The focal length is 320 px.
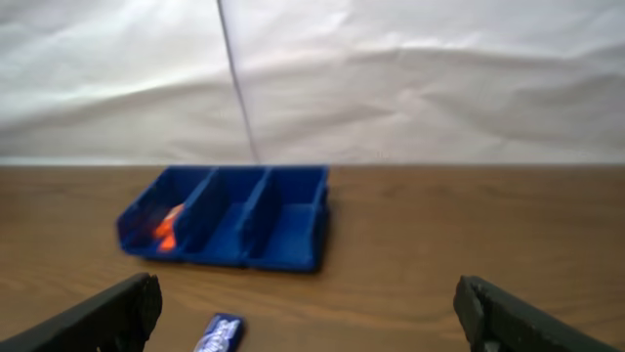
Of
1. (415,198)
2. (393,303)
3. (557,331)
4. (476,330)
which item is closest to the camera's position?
(557,331)

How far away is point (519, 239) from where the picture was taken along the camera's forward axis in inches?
17.16

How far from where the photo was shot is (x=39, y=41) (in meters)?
0.621

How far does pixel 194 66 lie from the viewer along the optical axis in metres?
0.578

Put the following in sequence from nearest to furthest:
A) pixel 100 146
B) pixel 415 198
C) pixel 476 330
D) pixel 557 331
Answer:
1. pixel 557 331
2. pixel 476 330
3. pixel 415 198
4. pixel 100 146

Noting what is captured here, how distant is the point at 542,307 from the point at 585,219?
183mm

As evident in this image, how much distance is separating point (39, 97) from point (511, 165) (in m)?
0.980

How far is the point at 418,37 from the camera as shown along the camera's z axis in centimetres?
48.2

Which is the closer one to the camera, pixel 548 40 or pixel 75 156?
pixel 548 40

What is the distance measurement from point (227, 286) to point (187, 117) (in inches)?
14.51

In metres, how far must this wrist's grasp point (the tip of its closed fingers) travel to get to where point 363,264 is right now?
0.355

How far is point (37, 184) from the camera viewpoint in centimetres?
75.4

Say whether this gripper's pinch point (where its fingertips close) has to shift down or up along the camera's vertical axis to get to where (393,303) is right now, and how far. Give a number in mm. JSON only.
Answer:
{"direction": "down", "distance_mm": 118}

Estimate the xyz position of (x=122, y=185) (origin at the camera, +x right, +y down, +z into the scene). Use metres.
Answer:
(-0.414, 0.014, 0.699)

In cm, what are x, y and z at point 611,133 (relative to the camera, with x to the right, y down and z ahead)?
(48.2, -7.3, 50.9)

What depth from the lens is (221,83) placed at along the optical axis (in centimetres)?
58.5

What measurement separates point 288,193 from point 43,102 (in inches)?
24.16

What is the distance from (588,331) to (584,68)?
363 millimetres

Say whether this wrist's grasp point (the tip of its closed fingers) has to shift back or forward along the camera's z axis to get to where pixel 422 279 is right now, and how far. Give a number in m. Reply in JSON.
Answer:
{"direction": "forward", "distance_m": 0.305}

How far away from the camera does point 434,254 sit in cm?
43.3

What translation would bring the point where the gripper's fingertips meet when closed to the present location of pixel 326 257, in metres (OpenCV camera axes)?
(0.022, 0.081, 0.355)

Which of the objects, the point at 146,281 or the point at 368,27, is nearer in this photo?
the point at 146,281

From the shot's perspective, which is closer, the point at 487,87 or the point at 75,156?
the point at 487,87

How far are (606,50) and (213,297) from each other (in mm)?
638

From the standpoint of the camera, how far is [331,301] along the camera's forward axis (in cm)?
39.5

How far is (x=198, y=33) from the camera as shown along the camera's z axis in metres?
0.542

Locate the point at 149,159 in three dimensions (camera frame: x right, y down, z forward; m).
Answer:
(-0.374, -0.045, 0.740)
